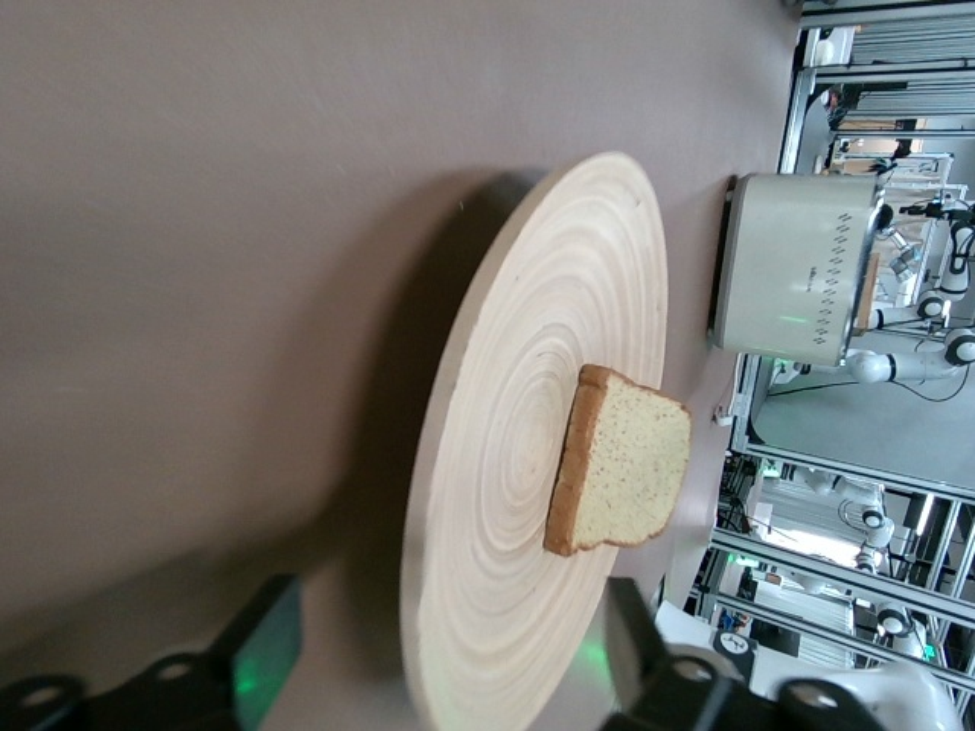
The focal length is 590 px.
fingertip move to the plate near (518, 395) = 2.3 cm to the right, 4.0 cm up, 12.5 cm forward.
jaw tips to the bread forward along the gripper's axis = 21.5 cm.
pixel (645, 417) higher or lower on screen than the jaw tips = Higher.
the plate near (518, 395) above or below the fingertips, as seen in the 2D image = Above.
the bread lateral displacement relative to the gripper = 9.6 cm to the right.
